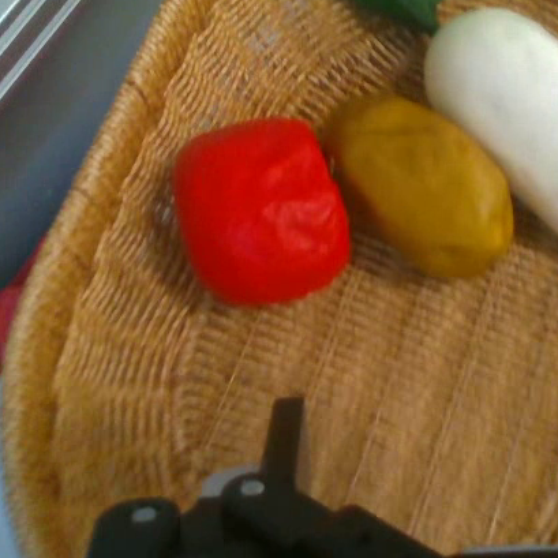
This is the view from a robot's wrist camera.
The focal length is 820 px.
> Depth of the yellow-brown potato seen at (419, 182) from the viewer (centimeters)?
32.9 centimeters
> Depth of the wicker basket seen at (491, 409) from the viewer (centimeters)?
35.0 centimeters
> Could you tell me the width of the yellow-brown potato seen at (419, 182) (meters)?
0.054 meters
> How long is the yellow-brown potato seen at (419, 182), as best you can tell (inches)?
3.8 inches
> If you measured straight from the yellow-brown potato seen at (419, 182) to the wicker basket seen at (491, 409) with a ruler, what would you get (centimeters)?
10.2 centimeters
